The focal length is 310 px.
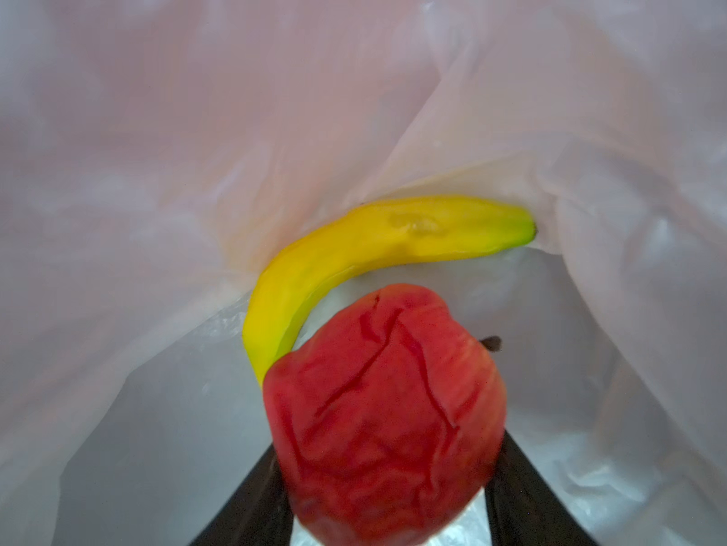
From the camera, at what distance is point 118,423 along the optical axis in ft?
0.72

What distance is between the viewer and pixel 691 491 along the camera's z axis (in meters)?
0.11

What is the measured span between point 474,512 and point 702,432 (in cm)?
12.8

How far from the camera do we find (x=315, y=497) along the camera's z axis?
66 millimetres

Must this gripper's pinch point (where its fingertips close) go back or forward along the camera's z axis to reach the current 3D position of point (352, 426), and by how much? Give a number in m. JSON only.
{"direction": "back", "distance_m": 0.027}

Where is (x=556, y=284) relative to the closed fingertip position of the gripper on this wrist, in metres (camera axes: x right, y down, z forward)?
(0.085, -0.044, 0.044)

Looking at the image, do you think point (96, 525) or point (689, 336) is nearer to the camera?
point (689, 336)

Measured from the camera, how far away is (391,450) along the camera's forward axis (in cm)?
6.7

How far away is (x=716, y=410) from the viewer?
11.5cm

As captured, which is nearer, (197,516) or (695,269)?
(695,269)

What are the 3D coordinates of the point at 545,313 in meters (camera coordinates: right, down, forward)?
(0.087, 0.018, 0.140)

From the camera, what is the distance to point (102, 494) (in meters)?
0.21

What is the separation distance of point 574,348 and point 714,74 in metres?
0.14

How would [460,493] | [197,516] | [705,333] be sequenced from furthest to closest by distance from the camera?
1. [197,516]
2. [705,333]
3. [460,493]

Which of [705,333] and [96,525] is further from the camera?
[96,525]

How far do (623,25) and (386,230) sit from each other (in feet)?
0.51

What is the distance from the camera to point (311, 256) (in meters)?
0.15

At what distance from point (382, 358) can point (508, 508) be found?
39 mm

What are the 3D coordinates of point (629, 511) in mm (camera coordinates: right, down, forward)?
(111, 92, 120)

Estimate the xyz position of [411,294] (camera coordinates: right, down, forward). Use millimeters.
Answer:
(14, 6, 87)

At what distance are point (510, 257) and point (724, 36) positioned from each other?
0.447 feet

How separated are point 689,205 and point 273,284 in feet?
0.63

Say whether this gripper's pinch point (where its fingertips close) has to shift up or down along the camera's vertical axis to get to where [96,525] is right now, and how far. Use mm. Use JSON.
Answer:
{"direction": "down", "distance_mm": 103}

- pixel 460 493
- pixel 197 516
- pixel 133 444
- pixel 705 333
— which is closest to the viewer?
pixel 460 493

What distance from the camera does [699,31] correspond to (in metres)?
0.13

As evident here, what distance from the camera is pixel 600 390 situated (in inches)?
5.09

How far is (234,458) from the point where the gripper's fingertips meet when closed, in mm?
133
